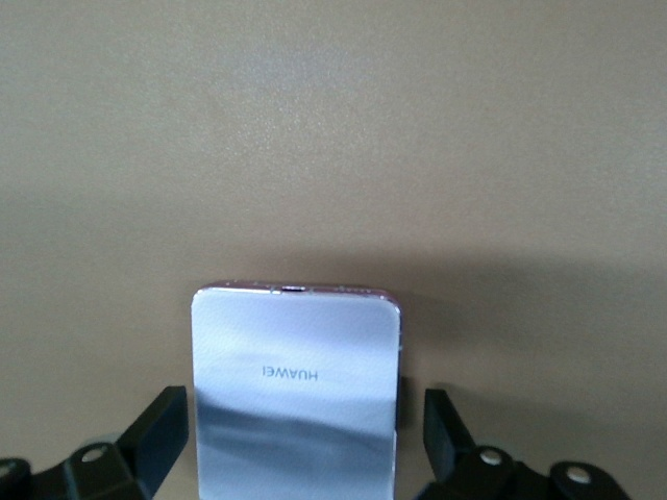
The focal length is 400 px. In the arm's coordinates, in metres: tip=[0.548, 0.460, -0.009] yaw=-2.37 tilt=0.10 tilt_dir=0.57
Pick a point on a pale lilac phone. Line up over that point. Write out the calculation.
Pale lilac phone: at (298, 391)
Going straight down, the gripper lands at: (309, 398)
Error right in the picture: about 0.000 m
Error up in the picture: about 0.013 m
Picture right, in the arm's axes = (cos(yaw), sin(yaw)) = (cos(-2.37), sin(-2.37)) = (-0.717, -0.697)
Picture up, in the arm's axes = (-sin(yaw), cos(yaw)) = (0.697, -0.717)
Move = error right * picture right + error up * picture up = 0.000 * (-0.717, -0.697) + 0.013 * (0.697, -0.717) = (0.009, -0.009) m
Goal = tip + move = (0.548, 0.460) + (0.009, -0.009) = (0.557, 0.451) m
Length of the move = sqrt(0.009^2 + (-0.009)^2) = 0.013 m
Lined up before the move (within 0.02 m)? 0.013 < 0.02, so yes
